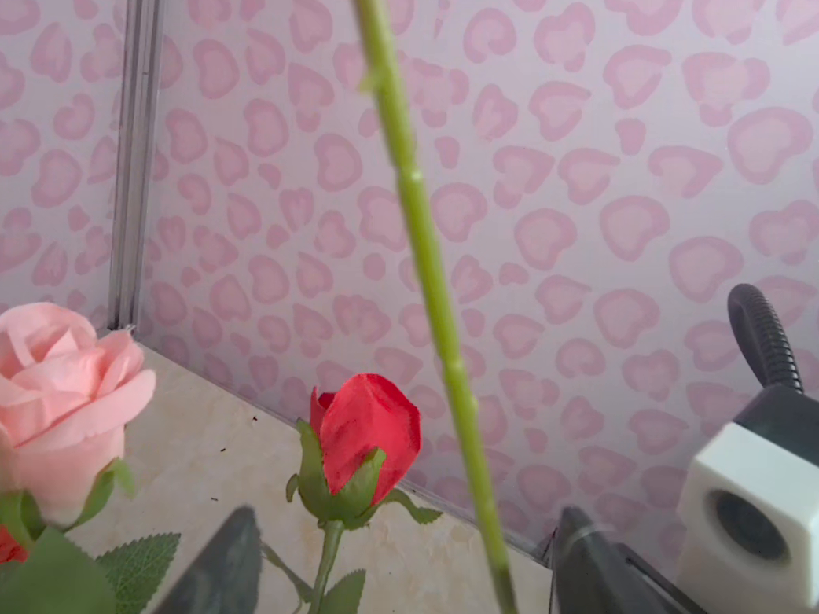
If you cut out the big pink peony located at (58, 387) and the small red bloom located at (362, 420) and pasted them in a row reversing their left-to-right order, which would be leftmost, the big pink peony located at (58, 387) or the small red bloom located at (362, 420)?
the small red bloom

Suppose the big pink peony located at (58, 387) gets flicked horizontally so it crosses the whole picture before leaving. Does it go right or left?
right

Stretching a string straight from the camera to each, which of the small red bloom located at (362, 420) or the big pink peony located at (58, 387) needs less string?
the big pink peony

